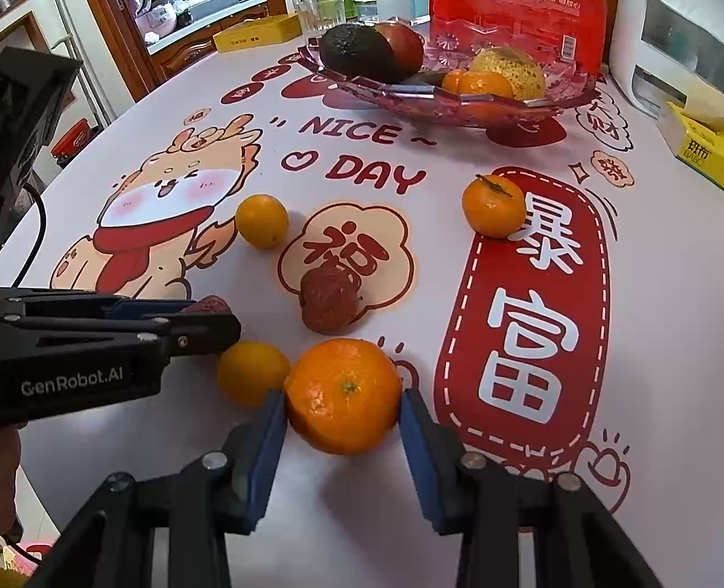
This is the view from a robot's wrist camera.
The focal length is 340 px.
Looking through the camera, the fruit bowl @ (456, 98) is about 168 millimetres away.
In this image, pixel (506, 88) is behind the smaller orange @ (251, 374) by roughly 51 millimetres.
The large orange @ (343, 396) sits 106 millimetres from the camera.
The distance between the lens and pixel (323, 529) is 119 millimetres.
